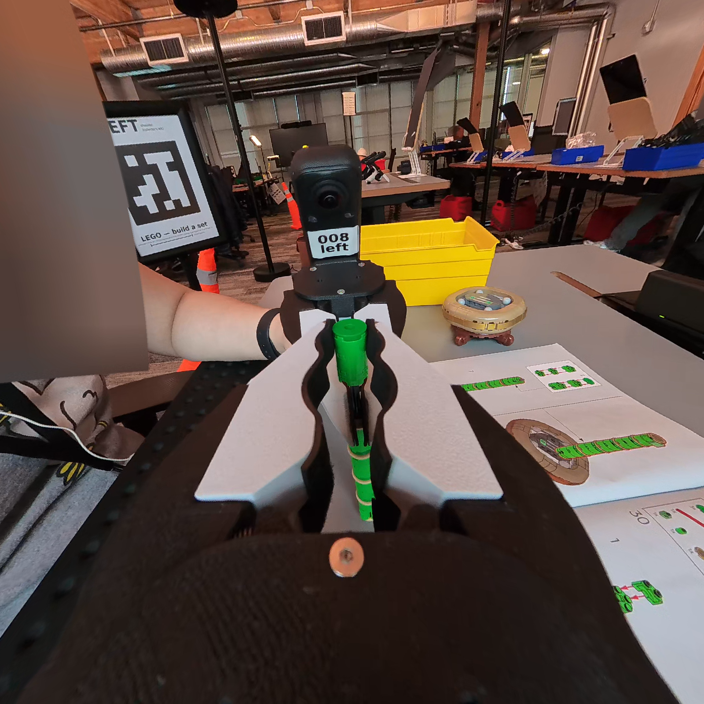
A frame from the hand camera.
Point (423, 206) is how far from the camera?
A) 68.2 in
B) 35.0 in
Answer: A
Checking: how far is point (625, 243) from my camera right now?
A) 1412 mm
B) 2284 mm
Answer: B
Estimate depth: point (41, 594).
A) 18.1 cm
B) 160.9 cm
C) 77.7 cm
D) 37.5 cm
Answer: A
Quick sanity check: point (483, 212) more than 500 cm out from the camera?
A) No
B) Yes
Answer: A
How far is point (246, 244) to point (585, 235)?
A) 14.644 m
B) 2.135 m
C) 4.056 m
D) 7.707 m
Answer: C
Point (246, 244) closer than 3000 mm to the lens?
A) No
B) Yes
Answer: A
